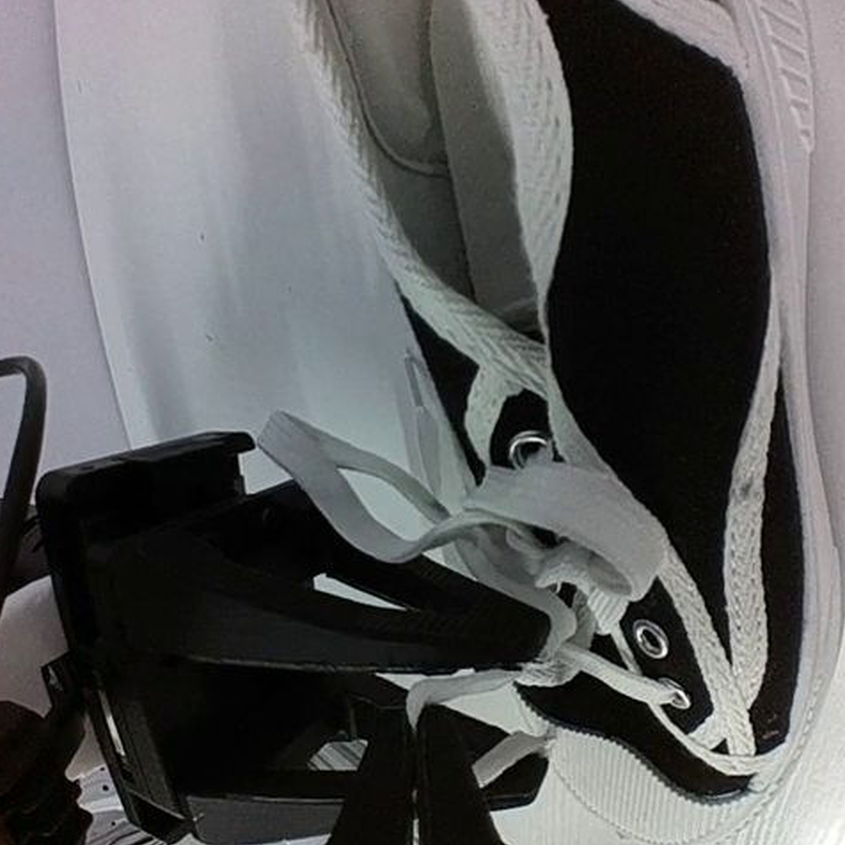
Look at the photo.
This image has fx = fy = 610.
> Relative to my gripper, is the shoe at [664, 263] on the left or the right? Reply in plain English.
The shoe at [664, 263] is positioned to the gripper's right.
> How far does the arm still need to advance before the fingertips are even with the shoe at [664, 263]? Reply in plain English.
Ignoring sideways offset, the shoe at [664, 263] is ahead of the fingertips along the gripper's axis by 0.01 m.
